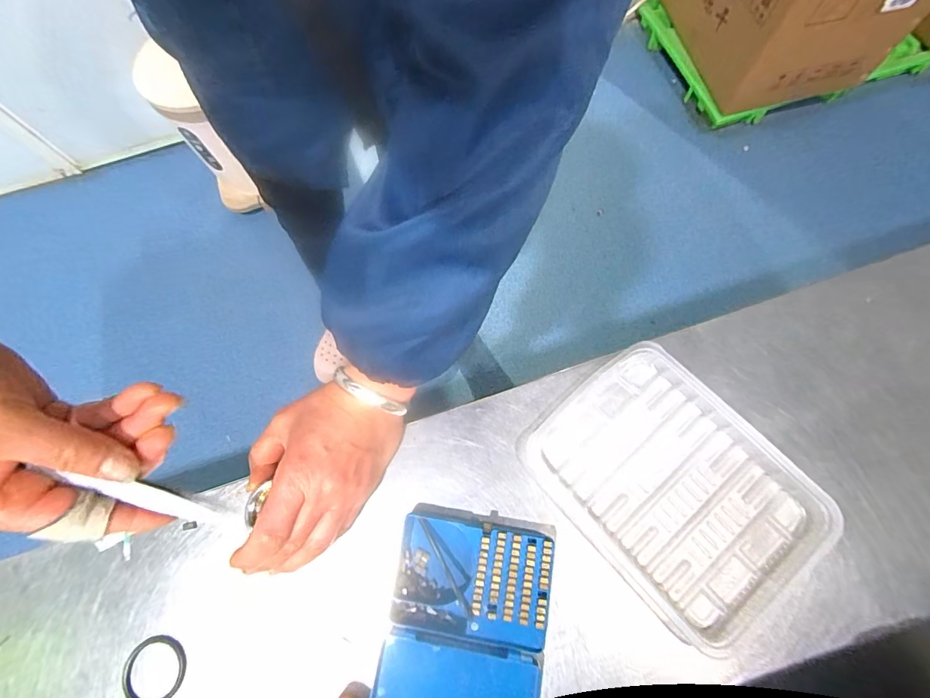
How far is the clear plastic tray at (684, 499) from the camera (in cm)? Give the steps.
Endpoints: (572, 391), (778, 593)
True size ≈ 21.6 cm
Size in the image = √((778 − 572)² + (593 − 391)²) = 289 px
Focal length ≈ 430 px
Depth = focal length × true size ÷ size in the image = 430 × 21.6 ÷ 289 = 32.1 cm
